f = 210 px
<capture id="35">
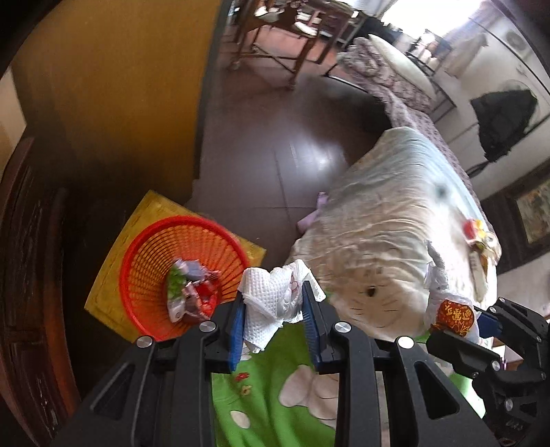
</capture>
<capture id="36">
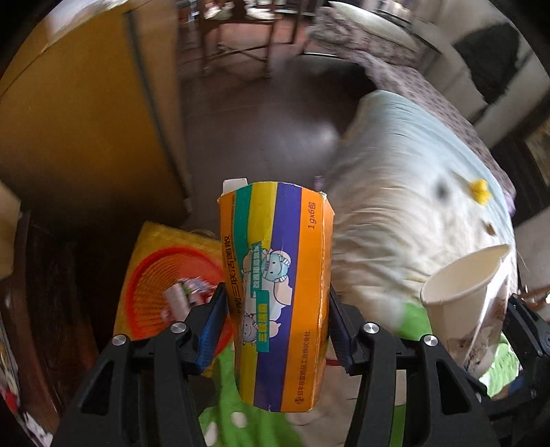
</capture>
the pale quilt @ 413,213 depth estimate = 23.5 centimeters
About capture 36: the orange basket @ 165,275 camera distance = 40.0 centimeters
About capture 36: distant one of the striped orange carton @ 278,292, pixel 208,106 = Pixel 208,106
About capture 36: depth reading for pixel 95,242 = 61.6 centimeters
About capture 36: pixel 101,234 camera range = 59.0 centimeters
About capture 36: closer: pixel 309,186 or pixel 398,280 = Pixel 398,280
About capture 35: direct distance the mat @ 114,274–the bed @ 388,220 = 57.1 centimeters
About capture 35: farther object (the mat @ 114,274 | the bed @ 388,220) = The mat
